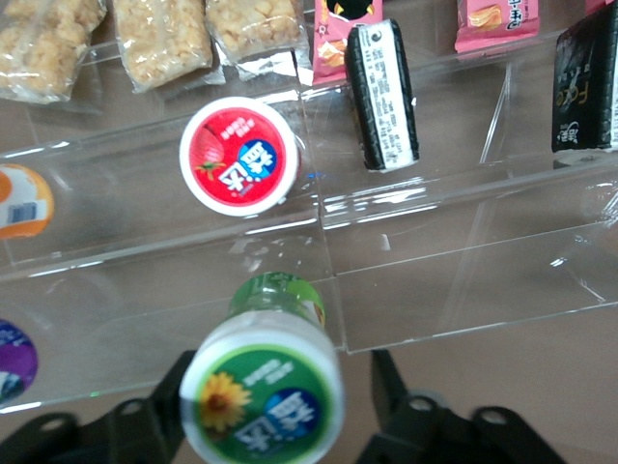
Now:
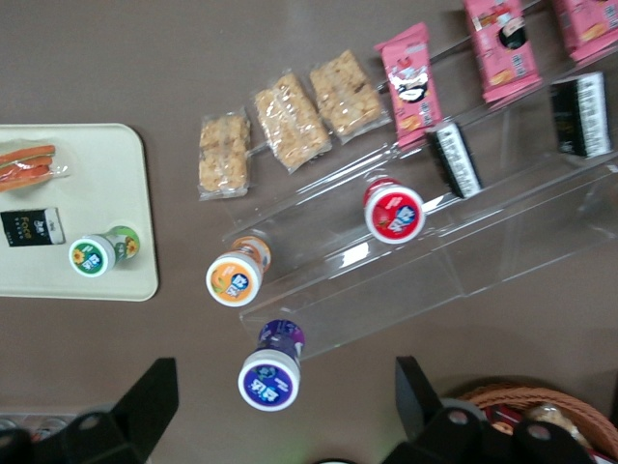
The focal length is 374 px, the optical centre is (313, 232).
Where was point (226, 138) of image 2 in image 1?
[50, 12]
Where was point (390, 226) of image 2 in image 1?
[224, 176]
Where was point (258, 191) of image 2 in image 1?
[100, 123]
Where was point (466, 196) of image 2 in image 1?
[388, 167]
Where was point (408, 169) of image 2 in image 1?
[328, 143]
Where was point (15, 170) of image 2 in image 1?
out of view
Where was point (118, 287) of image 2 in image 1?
out of view
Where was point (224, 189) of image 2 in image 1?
[17, 86]
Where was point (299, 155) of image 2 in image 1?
[155, 64]
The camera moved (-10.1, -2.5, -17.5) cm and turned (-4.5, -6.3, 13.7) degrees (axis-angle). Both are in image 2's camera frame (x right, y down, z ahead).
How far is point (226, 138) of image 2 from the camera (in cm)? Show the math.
Same point in image 1: (50, 12)
Lens distortion: small
Without the rotation = (50, 12) rotated by (4.5, 6.3, -13.7) degrees = (53, 52)
Disparity in x = 53 - 226 = -173 px
Pixels from centre = 53 - 313 = -260 px
Depth = (focal length · move right - pixels from centre · move ahead) / disparity = (374 · (-10.1) - (-260) · (-17.5)) / (-173) = (-3777.4 - 4550) / (-173) = -8327.4 / (-173) = 48.1 cm
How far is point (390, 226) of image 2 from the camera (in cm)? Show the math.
Same point in image 1: (224, 176)
Lens distortion: small
Without the rotation = (224, 176) rotated by (4.5, 6.3, -13.7) degrees = (251, 165)
Disparity in x = 251 - 390 = -139 px
Pixels from centre = 251 - 313 = -62 px
Depth = (focal length · move right - pixels from centre · move ahead) / disparity = (374 · (-10.1) - (-62) · (-17.5)) / (-139) = (-3777.4 - 1085) / (-139) = -4862.4 / (-139) = 35.0 cm
